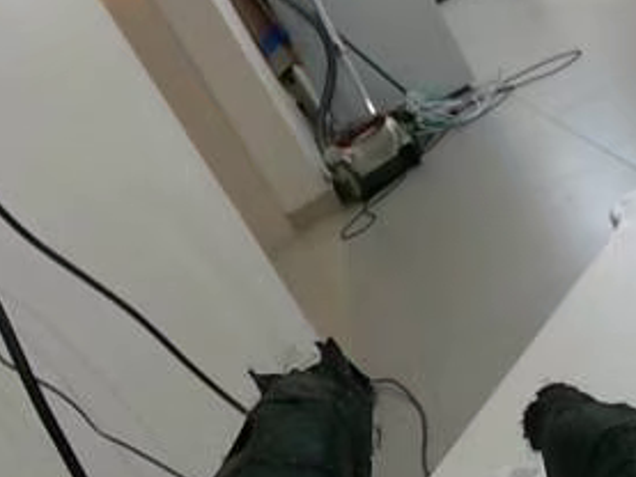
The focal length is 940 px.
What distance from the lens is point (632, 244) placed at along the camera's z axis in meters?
0.59

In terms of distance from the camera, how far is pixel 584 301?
1.788 feet

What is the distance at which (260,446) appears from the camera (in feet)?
0.26

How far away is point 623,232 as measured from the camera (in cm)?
61.8

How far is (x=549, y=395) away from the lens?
11.2cm

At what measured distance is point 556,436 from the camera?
0.10 meters
